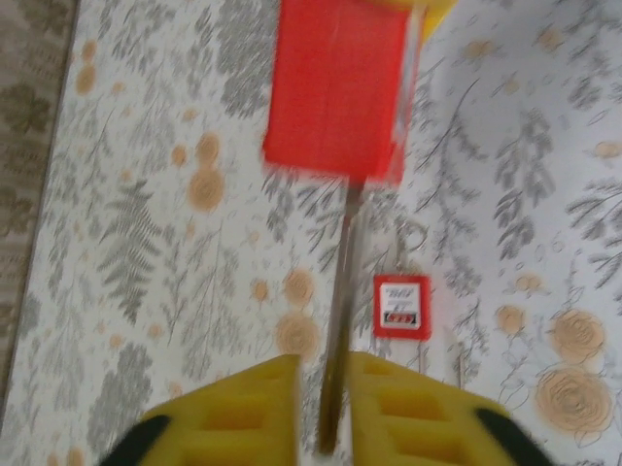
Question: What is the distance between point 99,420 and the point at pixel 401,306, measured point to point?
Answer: 14.0 in

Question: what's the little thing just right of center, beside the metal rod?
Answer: a red padlock with a white label

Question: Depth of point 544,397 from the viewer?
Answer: 9.4 in

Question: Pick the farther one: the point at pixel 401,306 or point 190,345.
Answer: Point 190,345

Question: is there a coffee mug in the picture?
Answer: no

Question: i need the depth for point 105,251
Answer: 17.0 in

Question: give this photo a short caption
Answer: gripper above a floral-patterned surface

